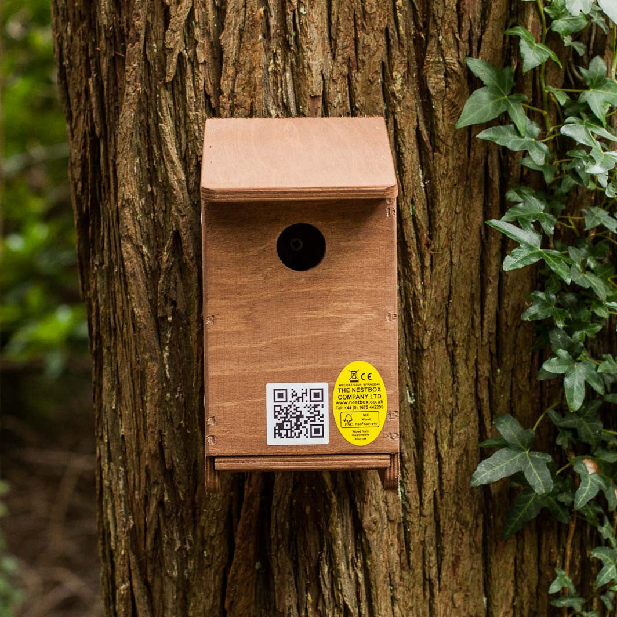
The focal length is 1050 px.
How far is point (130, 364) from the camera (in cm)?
79.3
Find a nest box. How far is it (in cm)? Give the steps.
Position in the image: (300, 297)
Edges: (297, 121), (302, 469)
Apparent size = √((302 − 297)² + (469 − 121)²) = 348 px
Real size ≈ 23.1 cm
Depth = focal length × real size / apparent size = 1050 × 23.1 / 348 = 69.7 cm
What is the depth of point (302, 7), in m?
0.752
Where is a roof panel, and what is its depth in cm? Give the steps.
Position in the image: (297, 160)
Edges: (203, 160), (392, 160)
Apparent size = 392 − 203 = 189 px
Real size ≈ 12.5 cm
Depth = focal length × real size / apparent size = 1050 × 12.5 / 189 = 69.4 cm
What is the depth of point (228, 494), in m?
0.776
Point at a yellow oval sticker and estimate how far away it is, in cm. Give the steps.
Position in the image: (359, 403)
Edges: (358, 359), (360, 445)
Apparent size = √((360 − 358)² + (445 − 359)²) = 86 px
Real size ≈ 5.6 cm
Depth = focal length × real size / apparent size = 1050 × 5.6 / 86 = 68.4 cm
